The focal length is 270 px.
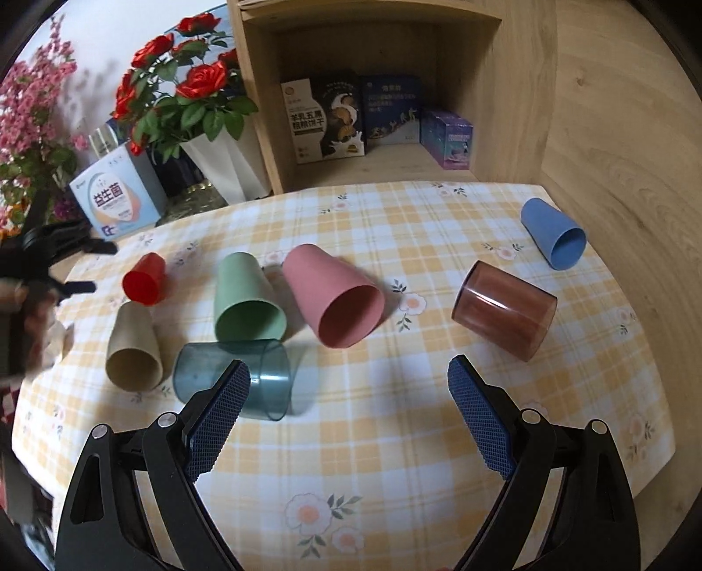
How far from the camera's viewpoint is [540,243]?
1.012 feet

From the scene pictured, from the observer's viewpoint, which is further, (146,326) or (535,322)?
(146,326)

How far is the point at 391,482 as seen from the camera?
0.580ft

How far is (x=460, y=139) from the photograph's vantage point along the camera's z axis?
0.488 meters

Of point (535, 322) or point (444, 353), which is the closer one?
point (535, 322)

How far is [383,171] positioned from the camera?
1.834ft

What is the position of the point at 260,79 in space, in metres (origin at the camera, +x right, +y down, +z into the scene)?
(-0.143, -0.355, 0.335)

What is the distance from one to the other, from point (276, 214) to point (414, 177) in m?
0.300

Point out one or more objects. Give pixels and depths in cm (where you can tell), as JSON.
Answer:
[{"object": "blue-white box", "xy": [119, 198]}, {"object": "blue cup", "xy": [553, 237], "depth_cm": 27.3}, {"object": "pink cup", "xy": [334, 299]}, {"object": "clear teal cup", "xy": [270, 381]}, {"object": "checked tablecloth", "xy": [395, 439], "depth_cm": 20.1}, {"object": "brown clear cup", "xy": [505, 310]}]

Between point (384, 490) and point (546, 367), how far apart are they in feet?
0.652

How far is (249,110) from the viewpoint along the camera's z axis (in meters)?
0.327

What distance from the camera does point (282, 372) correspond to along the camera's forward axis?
238mm

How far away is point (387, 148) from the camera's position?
649 mm

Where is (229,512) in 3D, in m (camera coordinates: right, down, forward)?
(-0.103, 0.194, 0.163)

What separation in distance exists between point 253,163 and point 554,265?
53.6cm

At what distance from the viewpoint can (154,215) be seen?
560 millimetres

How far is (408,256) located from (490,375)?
0.591ft

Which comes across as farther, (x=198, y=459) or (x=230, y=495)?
(x=230, y=495)
